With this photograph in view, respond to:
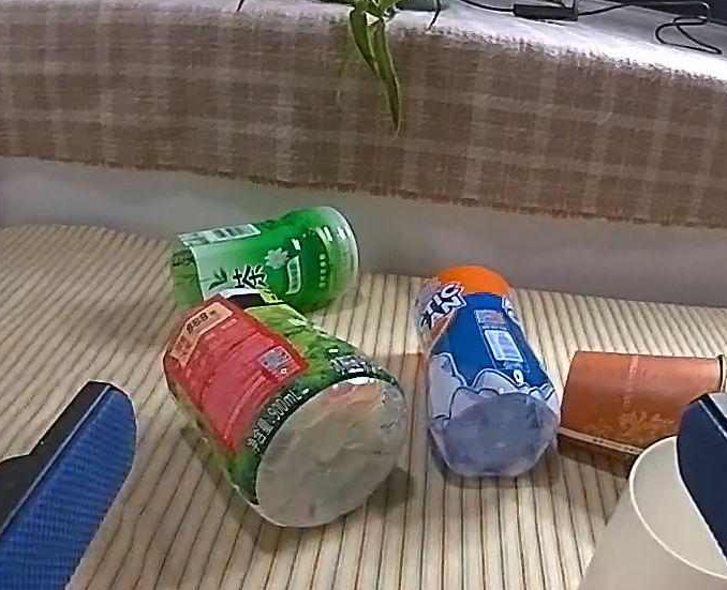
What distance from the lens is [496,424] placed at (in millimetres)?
309

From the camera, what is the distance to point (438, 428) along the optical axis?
320mm

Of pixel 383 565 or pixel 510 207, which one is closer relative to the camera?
pixel 383 565

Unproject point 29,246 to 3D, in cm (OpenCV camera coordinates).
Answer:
(-27.7, -3.3, 49.7)

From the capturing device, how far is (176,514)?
0.294 m

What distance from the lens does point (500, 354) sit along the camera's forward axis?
323mm

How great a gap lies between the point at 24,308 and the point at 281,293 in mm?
184

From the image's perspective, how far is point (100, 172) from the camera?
517mm

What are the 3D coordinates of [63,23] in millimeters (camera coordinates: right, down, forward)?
(-242, -208, 454)

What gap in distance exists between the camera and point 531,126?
0.476 metres

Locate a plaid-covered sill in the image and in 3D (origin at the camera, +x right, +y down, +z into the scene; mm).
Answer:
(451, 108), at (66, -139, 476)

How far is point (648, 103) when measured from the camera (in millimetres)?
461

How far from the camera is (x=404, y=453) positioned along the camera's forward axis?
0.351 m

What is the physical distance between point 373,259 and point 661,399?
0.283 metres

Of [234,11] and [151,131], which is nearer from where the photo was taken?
[234,11]

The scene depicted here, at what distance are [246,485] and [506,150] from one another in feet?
1.094

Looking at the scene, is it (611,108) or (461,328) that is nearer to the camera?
(461,328)

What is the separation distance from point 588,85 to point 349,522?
354 millimetres

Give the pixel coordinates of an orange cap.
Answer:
(472, 280)
